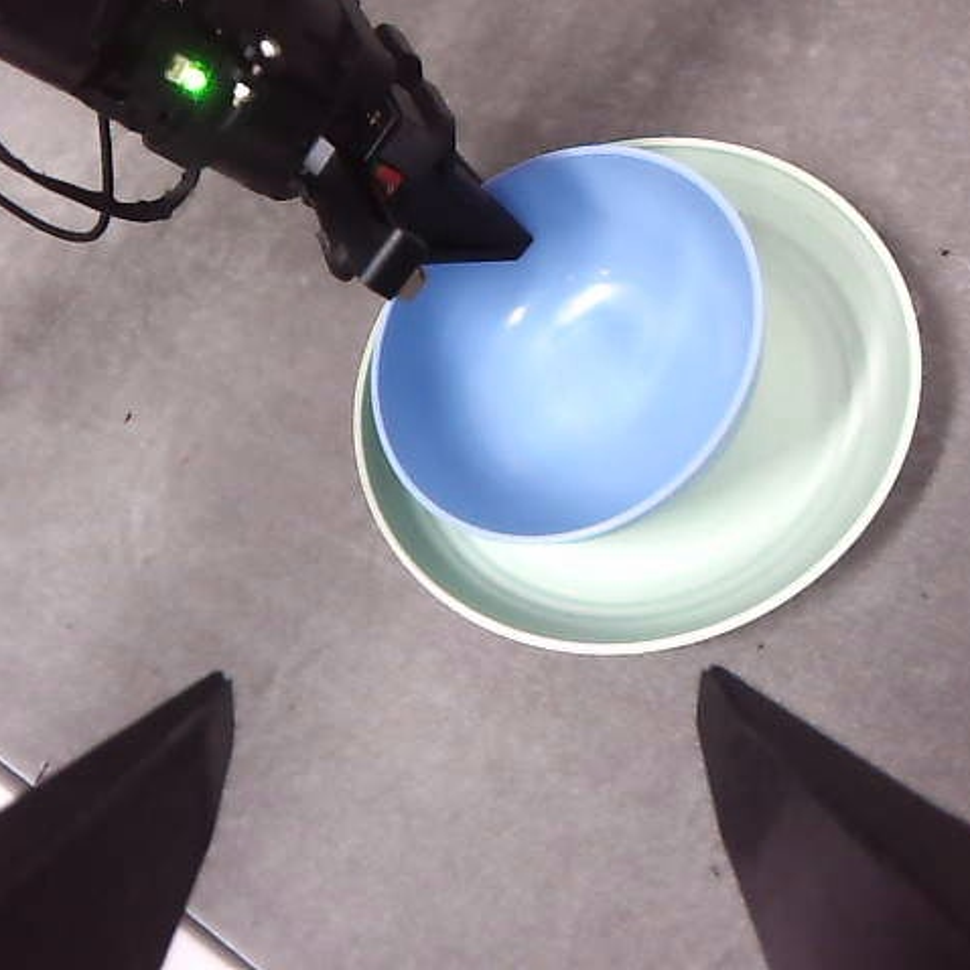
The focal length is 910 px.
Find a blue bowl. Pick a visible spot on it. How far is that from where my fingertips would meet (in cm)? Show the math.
Where the fingertips would meet: at (471, 700), depth ≈ 12.3 cm
Blue bowl: at (555, 390), depth ≈ 34.7 cm
Forward = object depth - fingertip depth = 34.7 - 12.3 = 22.4 cm
Right of the fingertips ≈ 3.3 cm
Down from the fingertips ≈ -6.4 cm
Straight-line distance = √(forward² + right² + down²) = √(22.4² + 3.3² + (-6.4)²) = 23.5 cm
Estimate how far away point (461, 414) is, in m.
0.344
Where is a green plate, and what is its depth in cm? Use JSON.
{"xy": [806, 471], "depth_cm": 31.6}
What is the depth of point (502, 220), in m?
0.325
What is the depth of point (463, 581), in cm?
34.2
